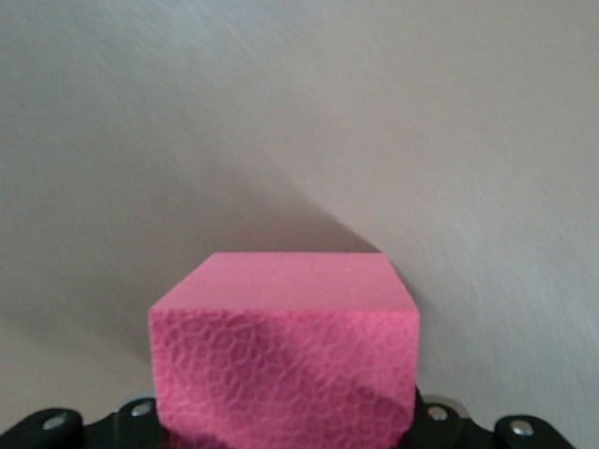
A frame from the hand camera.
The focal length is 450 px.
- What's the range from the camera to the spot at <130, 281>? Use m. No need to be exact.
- 0.16 m
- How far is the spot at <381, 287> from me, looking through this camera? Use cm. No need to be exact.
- 11 cm
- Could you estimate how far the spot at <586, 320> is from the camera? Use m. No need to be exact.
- 0.16 m
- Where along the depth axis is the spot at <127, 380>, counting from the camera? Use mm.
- 170 mm
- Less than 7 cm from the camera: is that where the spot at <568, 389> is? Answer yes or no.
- No
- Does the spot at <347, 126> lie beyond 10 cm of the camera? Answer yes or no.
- Yes
